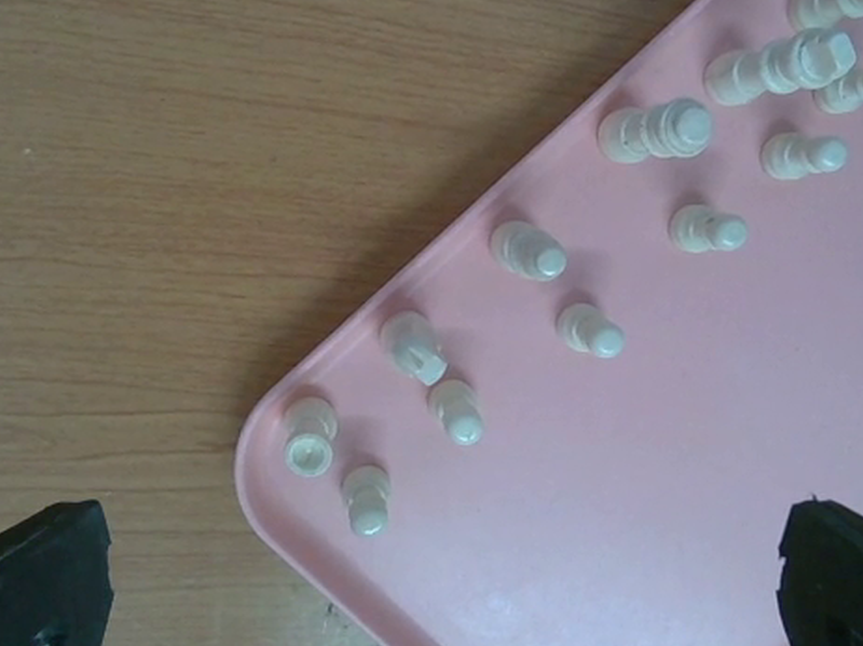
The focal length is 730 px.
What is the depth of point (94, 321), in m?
0.222
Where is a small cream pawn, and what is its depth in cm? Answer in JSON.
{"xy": [793, 155], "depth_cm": 23.5}
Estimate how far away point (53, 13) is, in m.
0.210
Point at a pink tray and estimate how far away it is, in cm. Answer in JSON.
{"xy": [569, 570], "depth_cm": 25.7}
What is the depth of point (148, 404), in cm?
22.8
